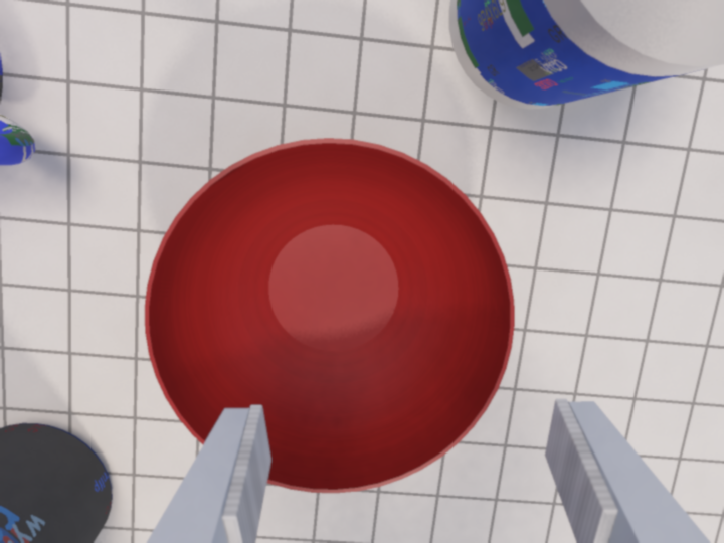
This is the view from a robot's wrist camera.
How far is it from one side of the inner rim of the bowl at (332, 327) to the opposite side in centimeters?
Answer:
11.7 cm
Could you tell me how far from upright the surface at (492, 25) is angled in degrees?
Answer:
0°
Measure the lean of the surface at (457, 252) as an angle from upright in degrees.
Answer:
33°
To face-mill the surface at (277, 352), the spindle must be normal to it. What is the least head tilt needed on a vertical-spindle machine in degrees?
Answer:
38°
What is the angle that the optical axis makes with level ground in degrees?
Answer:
78°
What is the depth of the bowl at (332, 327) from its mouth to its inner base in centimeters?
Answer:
5.3 cm
